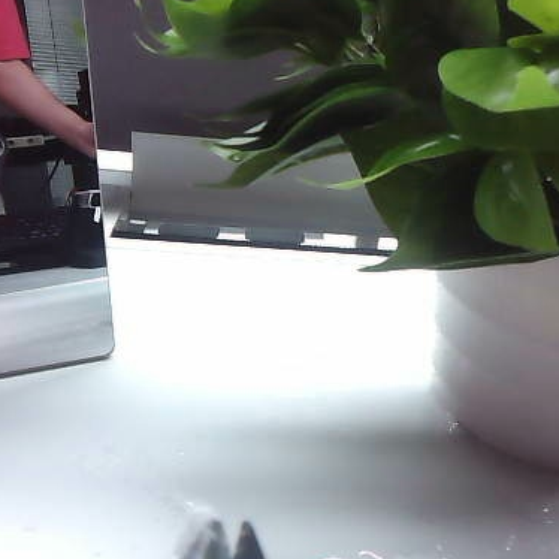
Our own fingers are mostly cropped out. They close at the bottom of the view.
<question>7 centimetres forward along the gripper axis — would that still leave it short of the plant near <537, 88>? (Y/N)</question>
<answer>Y</answer>
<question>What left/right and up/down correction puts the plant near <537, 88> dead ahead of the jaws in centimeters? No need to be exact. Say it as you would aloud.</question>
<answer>Seven centimetres to the right, then three centimetres up</answer>
